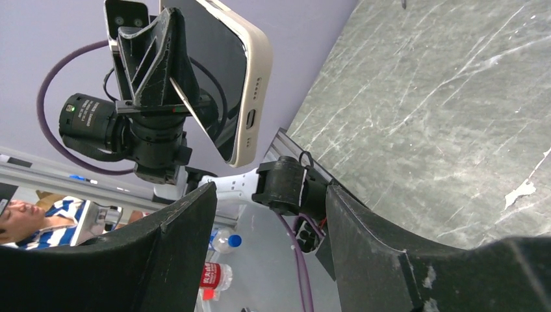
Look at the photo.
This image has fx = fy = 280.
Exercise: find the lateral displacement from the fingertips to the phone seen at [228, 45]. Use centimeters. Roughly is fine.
left: 2

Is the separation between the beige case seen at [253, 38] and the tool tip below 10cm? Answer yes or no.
yes

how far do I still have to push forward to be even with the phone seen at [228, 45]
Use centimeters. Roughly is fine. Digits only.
4

